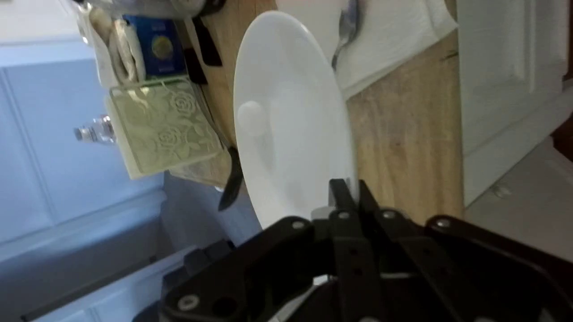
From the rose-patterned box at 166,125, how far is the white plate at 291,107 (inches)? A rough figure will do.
17
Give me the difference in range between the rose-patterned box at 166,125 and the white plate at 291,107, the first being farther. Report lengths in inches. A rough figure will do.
15
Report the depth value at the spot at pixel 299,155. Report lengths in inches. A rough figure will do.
8
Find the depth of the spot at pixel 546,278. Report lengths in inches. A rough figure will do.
4
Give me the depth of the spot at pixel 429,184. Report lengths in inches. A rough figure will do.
13
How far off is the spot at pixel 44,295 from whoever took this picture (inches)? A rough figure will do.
128
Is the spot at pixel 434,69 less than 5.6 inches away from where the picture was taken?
no
